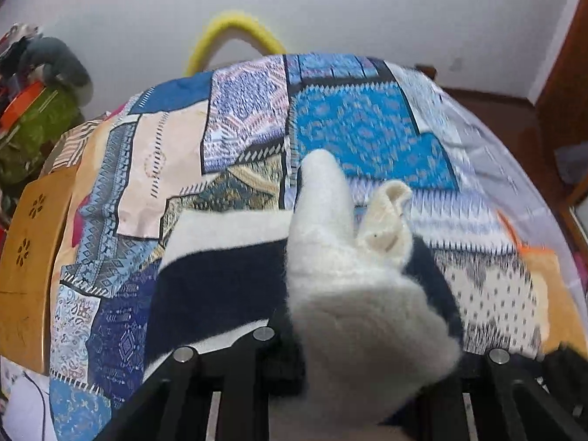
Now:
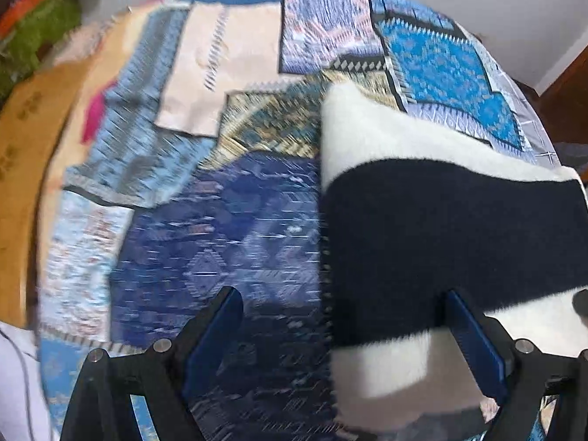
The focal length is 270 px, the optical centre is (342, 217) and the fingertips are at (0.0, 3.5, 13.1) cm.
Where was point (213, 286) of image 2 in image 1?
[129, 354]
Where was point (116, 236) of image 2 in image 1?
[90, 317]
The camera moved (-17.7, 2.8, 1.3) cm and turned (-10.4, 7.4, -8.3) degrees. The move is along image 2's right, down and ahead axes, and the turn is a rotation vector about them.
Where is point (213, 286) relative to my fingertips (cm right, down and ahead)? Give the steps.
In image 1: (129, 354)
Lens distortion: too large to triangulate
Depth by eye ≈ 16.5 cm
Right of the camera ≈ -8.9 cm
Down from the camera ≈ 4.7 cm
From the fingertips = (right, down, depth) - fingertips = (-8.9, 4.7, 16.5) - (0.0, 3.5, 13.1) = (-8.9, 1.2, 3.4) cm
If I closed now, would that point be between the fingertips? no
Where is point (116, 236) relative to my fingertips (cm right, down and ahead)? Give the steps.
In image 1: (90, 317)
Lens distortion: too large to triangulate
Depth by eye ≈ 18.1 cm
Right of the camera ≈ -20.6 cm
Down from the camera ≈ 1.7 cm
From the fingertips = (right, down, depth) - fingertips = (-20.6, 1.7, 18.1) - (0.0, 3.5, 13.1) = (-20.6, -1.8, 5.0) cm
If I closed now, would that point be between the fingertips? no
